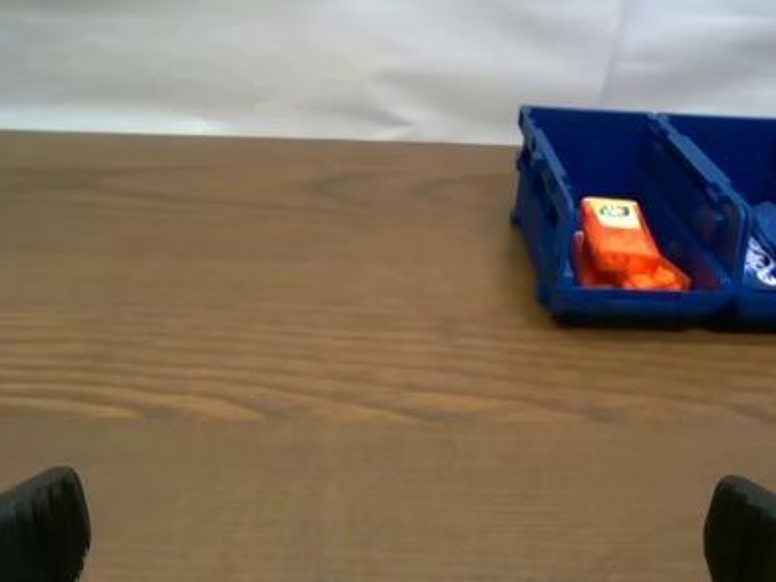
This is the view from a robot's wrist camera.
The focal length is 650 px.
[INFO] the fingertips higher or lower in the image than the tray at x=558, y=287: lower
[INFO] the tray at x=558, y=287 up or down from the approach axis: down
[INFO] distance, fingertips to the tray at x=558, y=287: 28 cm
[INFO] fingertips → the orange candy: 32 cm
